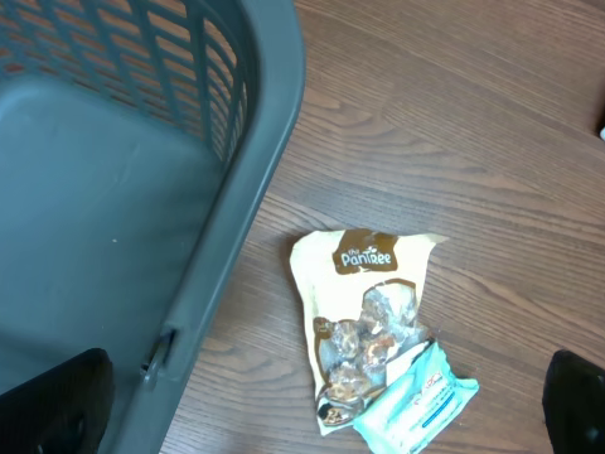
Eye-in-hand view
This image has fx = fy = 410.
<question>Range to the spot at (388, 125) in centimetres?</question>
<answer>45.6 cm.</answer>
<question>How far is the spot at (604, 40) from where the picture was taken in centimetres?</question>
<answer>49.0 cm.</answer>
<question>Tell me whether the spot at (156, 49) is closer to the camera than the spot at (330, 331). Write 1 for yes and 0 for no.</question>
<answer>1</answer>
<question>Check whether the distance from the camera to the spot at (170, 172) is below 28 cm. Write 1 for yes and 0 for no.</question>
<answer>0</answer>
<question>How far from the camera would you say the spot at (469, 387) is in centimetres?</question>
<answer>42.8 cm.</answer>
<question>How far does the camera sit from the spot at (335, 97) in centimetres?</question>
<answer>45.1 cm.</answer>
